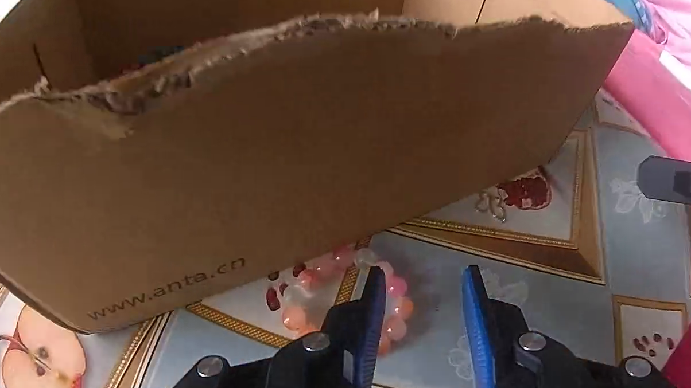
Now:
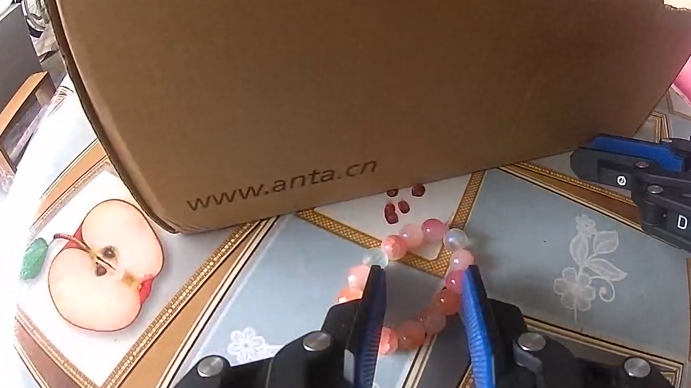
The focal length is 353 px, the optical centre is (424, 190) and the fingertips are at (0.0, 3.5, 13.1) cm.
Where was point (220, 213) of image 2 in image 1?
[119, 318]
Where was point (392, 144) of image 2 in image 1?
[255, 240]
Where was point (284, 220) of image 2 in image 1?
[177, 315]
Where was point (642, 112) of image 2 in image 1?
[556, 137]
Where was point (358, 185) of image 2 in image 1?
[236, 276]
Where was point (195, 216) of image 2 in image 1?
[99, 322]
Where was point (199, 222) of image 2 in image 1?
[105, 325]
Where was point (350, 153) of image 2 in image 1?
[214, 256]
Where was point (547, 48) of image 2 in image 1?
[405, 113]
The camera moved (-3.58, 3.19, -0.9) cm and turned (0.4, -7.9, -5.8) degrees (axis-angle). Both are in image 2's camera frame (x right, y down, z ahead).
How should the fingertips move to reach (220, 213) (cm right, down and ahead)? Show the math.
Match in image 1: (119, 318)
Lens distortion: too large to triangulate
Depth by eye ≈ 12.3 cm
Right of the camera ≈ -8.1 cm
Down from the camera ≈ 0.9 cm
Offset = (right, down, depth) − fingertips = (-8.1, 0.9, 12.3) − (0.0, 3.5, 13.1) = (-8.1, -2.6, -0.8) cm
Is that point where the fingertips would close? no
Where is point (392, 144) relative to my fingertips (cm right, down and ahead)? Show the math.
Match in image 1: (255, 240)
Lens distortion: too large to triangulate
Depth by eye ≈ 13.4 cm
Right of the camera = (x − centre x) × depth / focal length = (392 − 424) × 13.4 / 353 = -1.2 cm
Down from the camera = (y − centre y) × depth / focal length = (144 − 190) × 13.4 / 353 = -1.7 cm
Offset = (right, down, depth) − fingertips = (-1.2, -1.7, 13.4) − (0.0, 3.5, 13.1) = (-1.2, -5.2, 0.3) cm
Is that point where the fingertips would close? no
